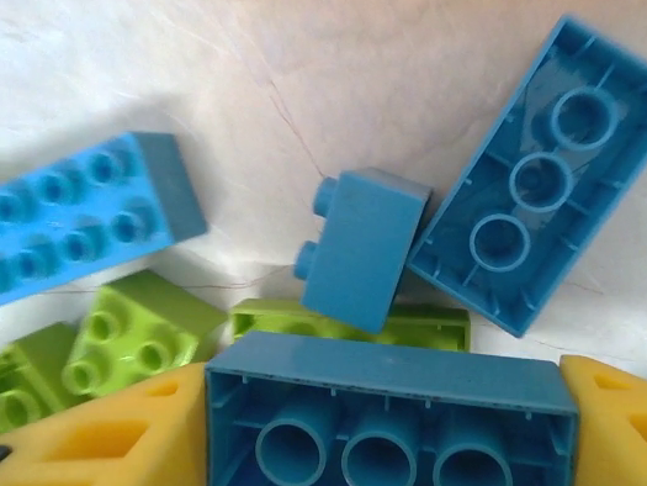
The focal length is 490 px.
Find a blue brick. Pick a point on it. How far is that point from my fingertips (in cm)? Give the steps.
Where the fingertips would meet: pixel (384, 390), depth ≈ 9.3 cm
Blue brick: pixel (592, 112), depth ≈ 10.6 cm
Ahead = object depth - fingertip depth = 10.6 - 9.3 = 1.3 cm
Right of the fingertips ≈ 4.6 cm
Down from the fingertips ≈ -5.6 cm
Total distance = √(ahead² + right² + down²) = √(1.3² + 4.6² + (-5.6)²) = 7.4 cm
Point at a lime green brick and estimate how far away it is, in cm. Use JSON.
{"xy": [27, 391], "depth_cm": 13.7}
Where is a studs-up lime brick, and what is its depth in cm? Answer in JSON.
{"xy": [148, 328], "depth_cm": 13.0}
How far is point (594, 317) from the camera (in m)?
0.128
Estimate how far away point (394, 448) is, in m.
0.084
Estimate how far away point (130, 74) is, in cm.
14.2
